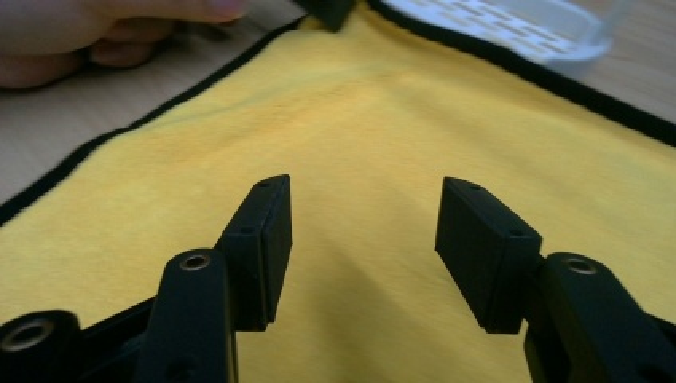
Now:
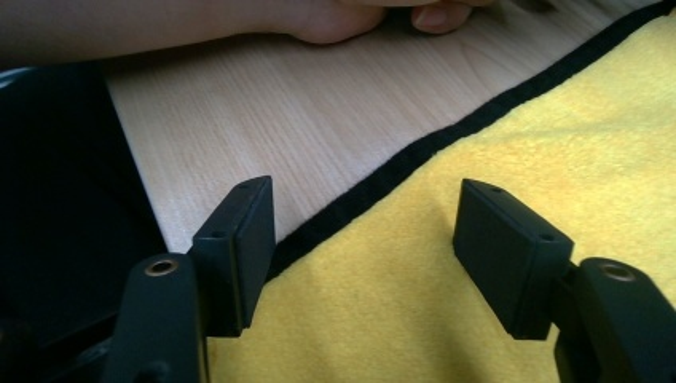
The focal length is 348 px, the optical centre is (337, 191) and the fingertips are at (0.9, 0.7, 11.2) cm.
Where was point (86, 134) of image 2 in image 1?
out of view
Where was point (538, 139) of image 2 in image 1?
[175, 125]
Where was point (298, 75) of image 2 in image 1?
[7, 116]
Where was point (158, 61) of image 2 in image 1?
out of view
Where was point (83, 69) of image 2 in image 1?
out of view
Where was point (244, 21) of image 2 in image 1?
out of view
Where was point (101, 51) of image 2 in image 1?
out of view
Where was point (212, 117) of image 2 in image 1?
out of view
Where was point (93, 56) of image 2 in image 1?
out of view
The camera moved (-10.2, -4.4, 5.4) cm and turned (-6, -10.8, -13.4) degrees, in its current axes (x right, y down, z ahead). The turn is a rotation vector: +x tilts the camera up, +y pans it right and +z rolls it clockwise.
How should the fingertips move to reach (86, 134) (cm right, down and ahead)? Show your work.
In image 1: out of view, so can't triangulate
Estimated depth ≈ 18.0 cm
Right of the camera = (x - centre x) × depth / focal length = (86 - 337) × 18.0 / 348 = -13.0 cm
Down from the camera = (y - centre y) × depth / focal length = (134 - 191) × 18.0 / 348 = -2.9 cm
Offset = (right, down, depth) - fingertips = (-13.0, -2.9, 18.0) - (0.9, 0.7, 11.2) = (-13.9, -3.6, 6.8) cm
Between the fingers? no
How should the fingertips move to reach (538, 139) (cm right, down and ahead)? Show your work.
In image 1: (175, 125)
Lens distortion: small
With the camera's turn undone = (175, 125) rotated by (6, 10.8, 13.4) degrees = (268, 64)
Disparity in x = 268 - 538 = -270 px
Pixels from centre = 268 - 337 = -69 px
Depth = (focal length × move right - pixels from centre × move ahead) / disparity = (348 × (-10.2) - (-69) × 5.4) / (-270) = (-3549.6 - (-372.6)) / (-270) = -3177 / (-270) = 11.8 cm
Right of the camera = (x - centre x) × depth / focal length = (538 - 337) × 11.8 / 348 = 6.8 cm
Down from the camera = (y - centre y) × depth / focal length = (139 - 191) × 11.8 / 348 = -1.8 cm
Offset = (right, down, depth) - fingertips = (6.8, -1.8, 11.8) - (0.9, 0.7, 11.2) = (5.9, -2.5, 0.6) cm
Between the fingers? no
